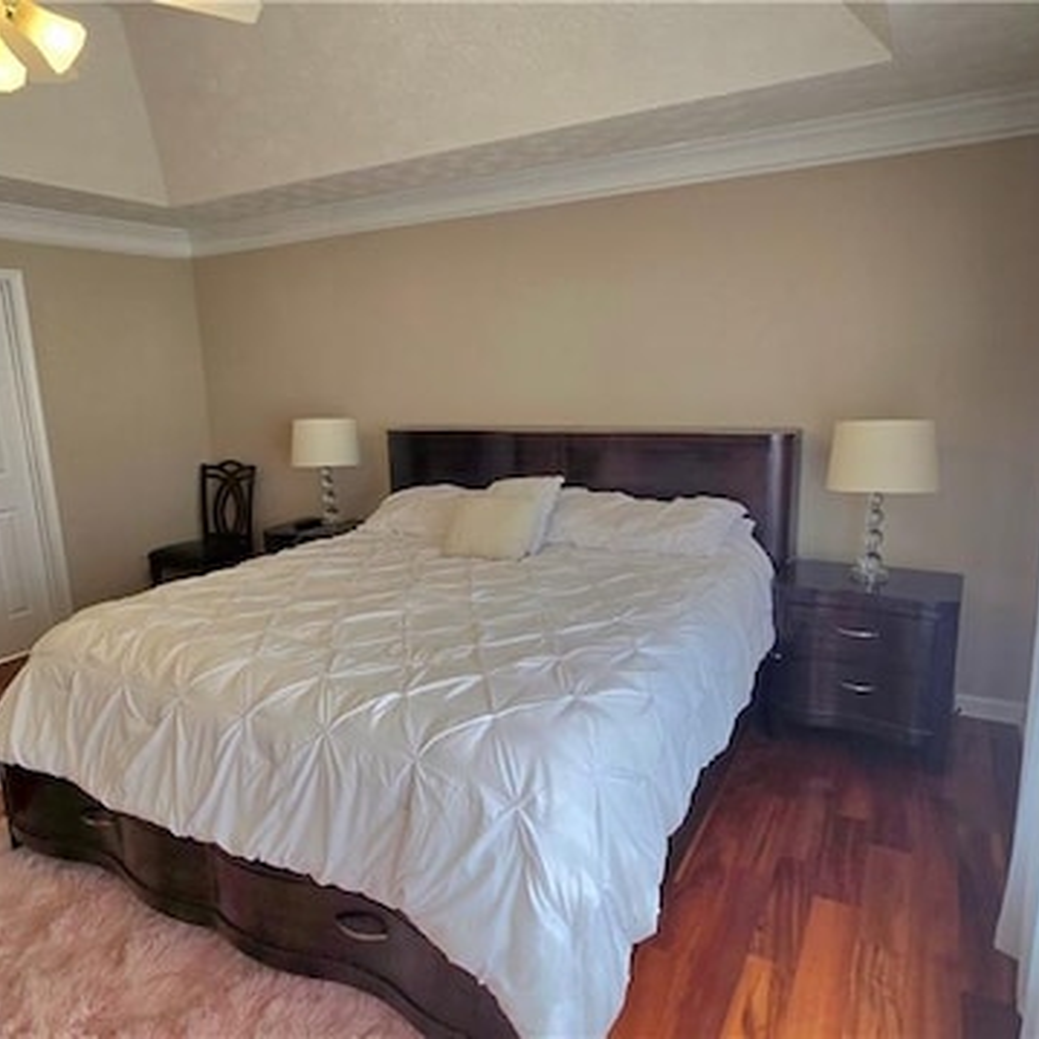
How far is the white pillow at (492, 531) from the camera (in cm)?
308.6
